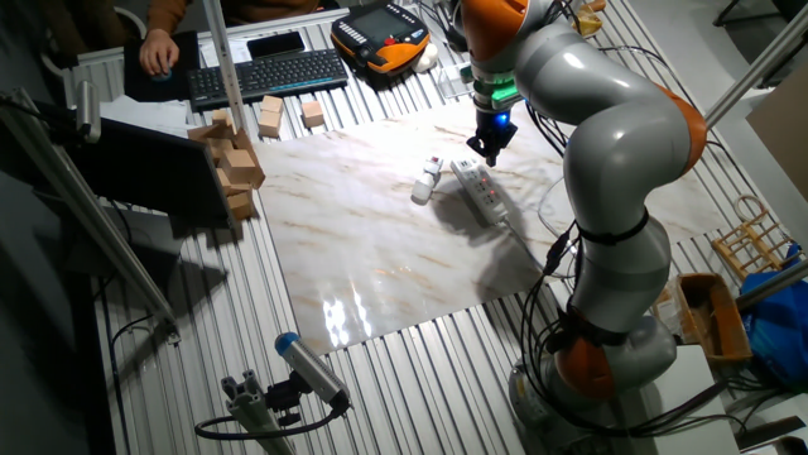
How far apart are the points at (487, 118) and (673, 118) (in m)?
0.465
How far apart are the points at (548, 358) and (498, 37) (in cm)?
58.5
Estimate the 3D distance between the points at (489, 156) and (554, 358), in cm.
51.0
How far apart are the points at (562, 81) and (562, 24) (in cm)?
11.7
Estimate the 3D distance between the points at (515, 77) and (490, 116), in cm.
23.7
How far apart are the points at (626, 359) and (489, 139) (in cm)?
55.6
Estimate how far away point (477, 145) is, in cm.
126.5
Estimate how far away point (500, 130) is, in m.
1.264
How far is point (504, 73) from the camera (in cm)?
112.0
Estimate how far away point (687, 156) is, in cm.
80.7
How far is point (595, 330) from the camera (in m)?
0.928
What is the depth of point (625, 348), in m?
0.933
